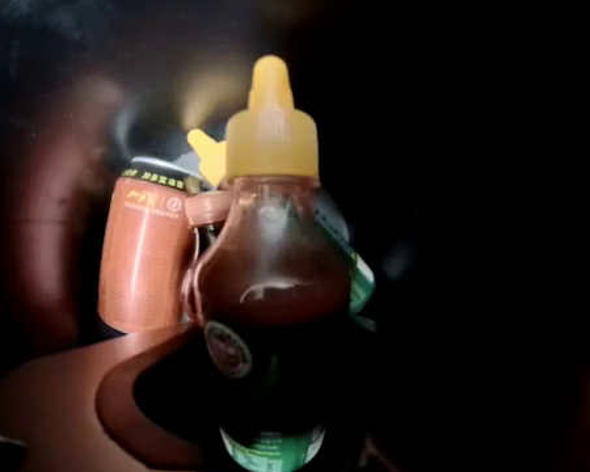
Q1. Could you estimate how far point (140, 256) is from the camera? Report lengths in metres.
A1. 0.090m.

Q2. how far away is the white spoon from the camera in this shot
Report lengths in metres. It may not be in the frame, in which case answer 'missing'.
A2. missing

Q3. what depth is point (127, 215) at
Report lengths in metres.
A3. Somewhere near 0.087m.

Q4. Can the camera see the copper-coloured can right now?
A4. yes

